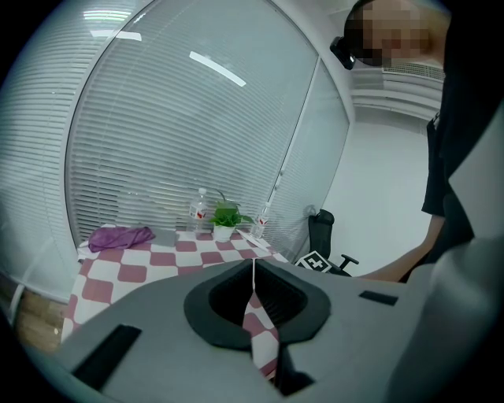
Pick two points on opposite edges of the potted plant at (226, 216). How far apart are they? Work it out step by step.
True span ≈ 16.3 cm
Opposite edges: (213, 230), (238, 205)
Span in the image = sqrt((238 - 213)^2 + (230 - 205)^2) = 35 px
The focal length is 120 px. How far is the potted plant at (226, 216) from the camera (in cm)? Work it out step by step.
Depth = focal length * true span / span in the image = 120 * 16.3 / 35 = 55.9 cm
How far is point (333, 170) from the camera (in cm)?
139.0
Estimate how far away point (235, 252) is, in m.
0.52
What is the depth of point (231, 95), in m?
0.44
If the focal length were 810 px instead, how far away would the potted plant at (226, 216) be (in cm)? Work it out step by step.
Depth = focal length * true span / span in the image = 810 * 16.3 / 35 = 377.2 cm
